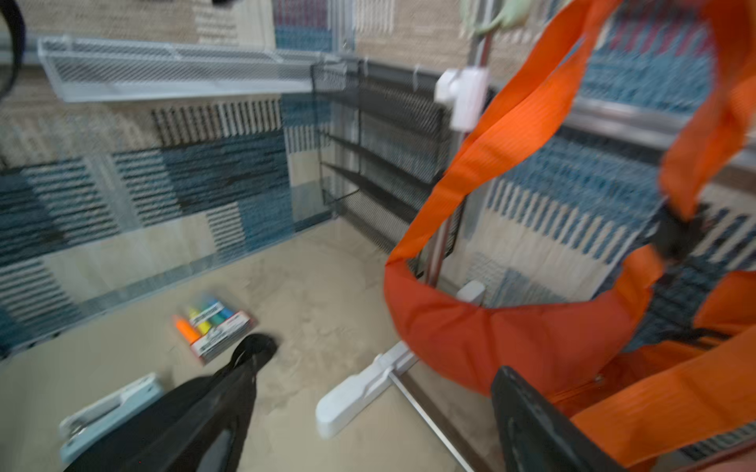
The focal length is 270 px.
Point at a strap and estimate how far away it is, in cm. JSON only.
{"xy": [523, 117], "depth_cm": 21.1}
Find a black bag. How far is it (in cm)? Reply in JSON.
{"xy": [187, 433], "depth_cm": 6.5}
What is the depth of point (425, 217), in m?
0.314
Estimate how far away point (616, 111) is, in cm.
31.5
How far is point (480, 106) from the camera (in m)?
0.265
